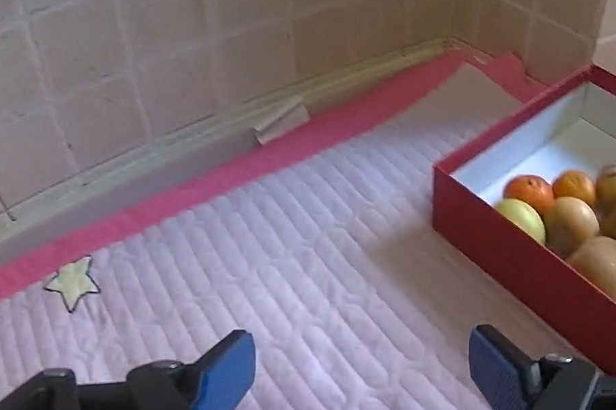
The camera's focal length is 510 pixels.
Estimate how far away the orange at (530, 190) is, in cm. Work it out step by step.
Real size ≈ 3.7 cm
Edges: (510, 181), (553, 202)
Size in the image = √((553 - 510)² + (202 - 181)²) = 48 px
Depth = focal length · real size / size in the image = 510 · 3.7 / 48 = 39.3 cm
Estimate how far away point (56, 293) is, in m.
0.320
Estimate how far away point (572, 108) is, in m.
0.443
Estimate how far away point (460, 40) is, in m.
0.566
